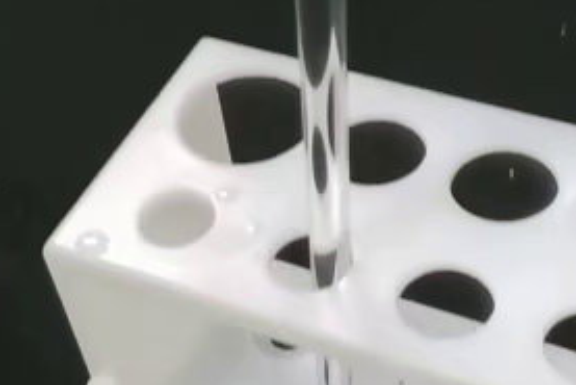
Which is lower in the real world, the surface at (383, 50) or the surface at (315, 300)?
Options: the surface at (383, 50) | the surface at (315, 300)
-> the surface at (383, 50)
